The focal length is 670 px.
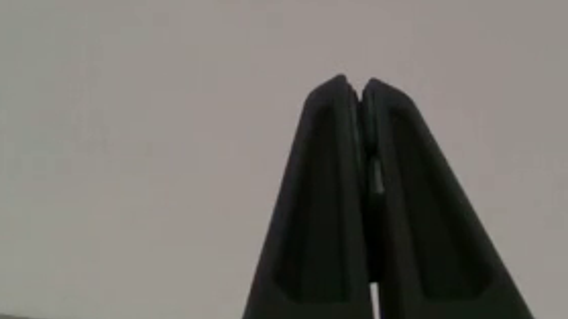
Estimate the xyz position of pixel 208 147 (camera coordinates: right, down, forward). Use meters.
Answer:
(-0.046, -0.008, 0.415)

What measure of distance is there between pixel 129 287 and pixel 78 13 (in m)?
0.266

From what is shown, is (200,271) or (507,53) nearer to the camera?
(200,271)

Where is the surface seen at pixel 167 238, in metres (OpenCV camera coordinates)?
(-0.062, 0.042, 0.364)

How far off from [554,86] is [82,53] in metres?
0.339

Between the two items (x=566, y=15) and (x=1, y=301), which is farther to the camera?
(x=566, y=15)

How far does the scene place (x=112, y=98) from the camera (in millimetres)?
448

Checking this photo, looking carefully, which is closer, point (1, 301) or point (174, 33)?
point (1, 301)

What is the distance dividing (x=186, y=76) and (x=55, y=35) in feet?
0.373

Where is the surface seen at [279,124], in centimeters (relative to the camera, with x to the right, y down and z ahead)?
(-0.2, -2.3, 42.8)

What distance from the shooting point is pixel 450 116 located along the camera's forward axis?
432 millimetres

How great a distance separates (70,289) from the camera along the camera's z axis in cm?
34.2

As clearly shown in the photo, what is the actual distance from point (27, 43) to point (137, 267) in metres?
0.228

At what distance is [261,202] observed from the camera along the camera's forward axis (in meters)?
0.382

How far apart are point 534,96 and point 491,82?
3.1cm

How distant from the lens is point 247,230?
367 millimetres

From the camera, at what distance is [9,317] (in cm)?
33.4

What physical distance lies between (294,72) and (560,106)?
0.605ft

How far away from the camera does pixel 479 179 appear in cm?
39.0

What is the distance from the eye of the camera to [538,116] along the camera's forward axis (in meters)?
0.432

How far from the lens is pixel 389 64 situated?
47.4 centimetres
